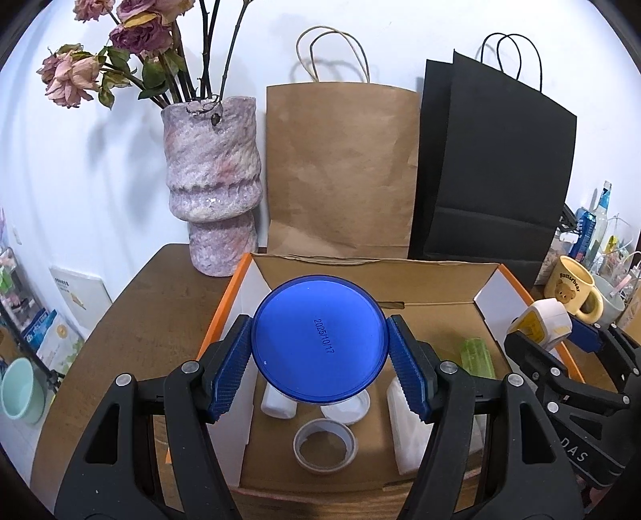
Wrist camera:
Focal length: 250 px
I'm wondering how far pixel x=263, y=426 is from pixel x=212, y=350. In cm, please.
I'd say 13.1 centimetres.
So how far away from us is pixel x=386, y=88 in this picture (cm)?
Close to 24.6 centimetres.
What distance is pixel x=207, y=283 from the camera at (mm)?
It's 319 millimetres away.
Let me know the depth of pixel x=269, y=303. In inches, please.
Looks like 4.6 inches.
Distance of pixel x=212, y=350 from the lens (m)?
That's 0.083 metres.
